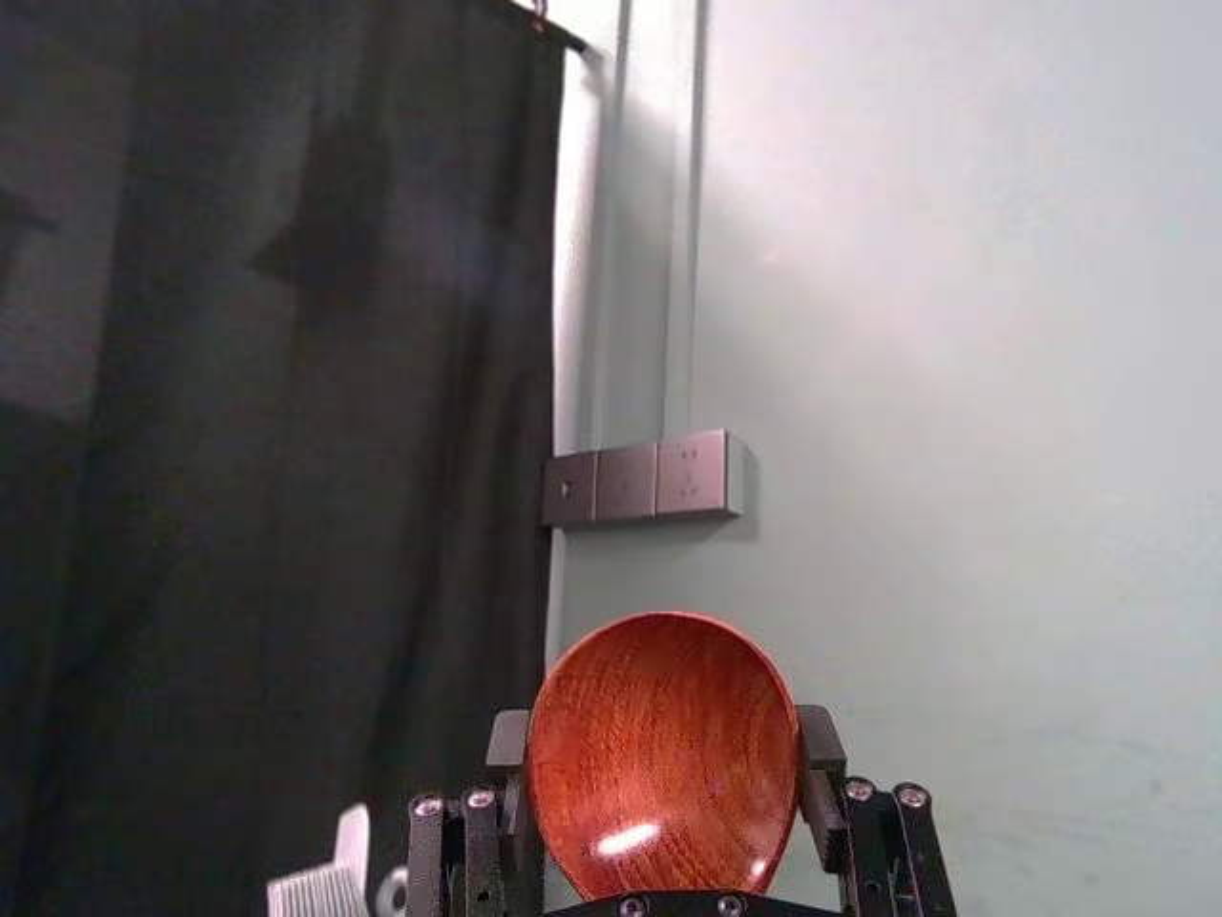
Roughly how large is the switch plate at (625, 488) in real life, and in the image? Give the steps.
Actual size ≈ 8.4 cm
Opposite edges: (625, 447), (625, 520)
Size in pixels = 520 − 447 = 73 px
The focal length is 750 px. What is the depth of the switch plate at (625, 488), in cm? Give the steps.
Distance from the camera = focal length × actual size / size in pixels = 750 × 8.4 / 73 = 86.3 cm
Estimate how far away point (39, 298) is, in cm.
68.1
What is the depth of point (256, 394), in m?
0.80
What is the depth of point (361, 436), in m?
0.86
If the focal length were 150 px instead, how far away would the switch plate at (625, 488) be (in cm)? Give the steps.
Distance from the camera = focal length × actual size / size in pixels = 150 × 8.4 / 73 = 17.3 cm
